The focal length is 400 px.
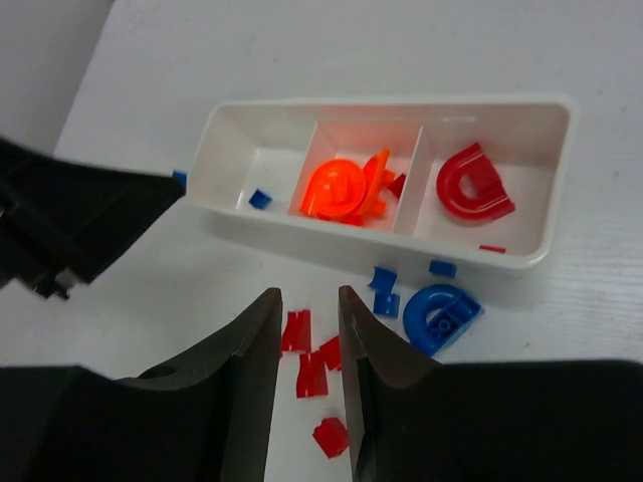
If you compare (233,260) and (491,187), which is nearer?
(491,187)

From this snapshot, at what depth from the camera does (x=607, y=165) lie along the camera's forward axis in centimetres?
24.1

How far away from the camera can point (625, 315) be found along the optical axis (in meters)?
0.216

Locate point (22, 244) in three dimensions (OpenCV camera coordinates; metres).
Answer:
(-0.141, 0.000, 0.183)

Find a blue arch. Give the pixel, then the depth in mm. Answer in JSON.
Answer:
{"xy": [439, 316], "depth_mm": 247}

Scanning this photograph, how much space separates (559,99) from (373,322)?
177mm

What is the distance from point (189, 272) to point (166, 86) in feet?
0.912

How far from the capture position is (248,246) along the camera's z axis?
0.365 m

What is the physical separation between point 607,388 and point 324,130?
1.001ft

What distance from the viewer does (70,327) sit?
0.465m

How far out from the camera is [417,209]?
283mm

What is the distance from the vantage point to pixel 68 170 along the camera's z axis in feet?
0.675

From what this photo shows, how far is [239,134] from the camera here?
0.375 m

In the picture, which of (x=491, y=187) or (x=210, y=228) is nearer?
(x=491, y=187)

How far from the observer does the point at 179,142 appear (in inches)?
18.39

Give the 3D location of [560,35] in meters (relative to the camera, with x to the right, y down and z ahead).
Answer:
(0.169, -0.149, 0.280)

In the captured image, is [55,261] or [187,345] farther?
[187,345]

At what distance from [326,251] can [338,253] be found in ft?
0.037
